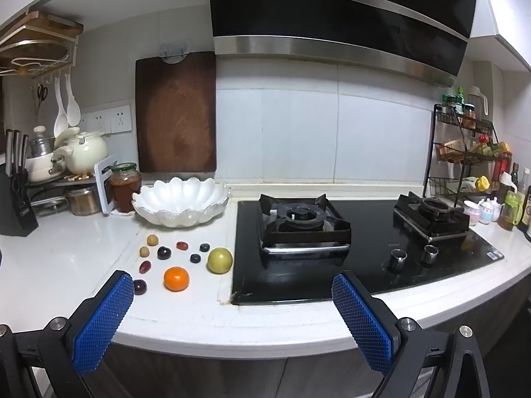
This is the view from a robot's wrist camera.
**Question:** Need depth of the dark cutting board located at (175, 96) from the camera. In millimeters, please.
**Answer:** approx. 696 mm

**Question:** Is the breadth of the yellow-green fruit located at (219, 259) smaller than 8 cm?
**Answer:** yep

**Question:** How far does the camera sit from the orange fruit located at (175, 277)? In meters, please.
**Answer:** approx. 0.392 m

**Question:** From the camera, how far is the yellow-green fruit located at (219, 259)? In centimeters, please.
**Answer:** approx. 43.2 cm

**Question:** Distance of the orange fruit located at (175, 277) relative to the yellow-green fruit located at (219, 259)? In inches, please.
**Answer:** approx. 3.4 in

